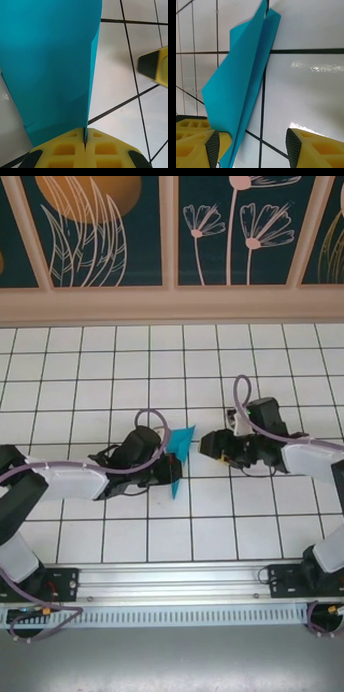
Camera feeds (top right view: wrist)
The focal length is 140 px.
Wrist image vertical direction from the gripper's centerline for the paper plane at (x=243, y=87):
up
the paper plane at (x=243, y=87) distance from lens:
131mm
gripper lateral delta to the paper plane at (x=243, y=87):
9mm left
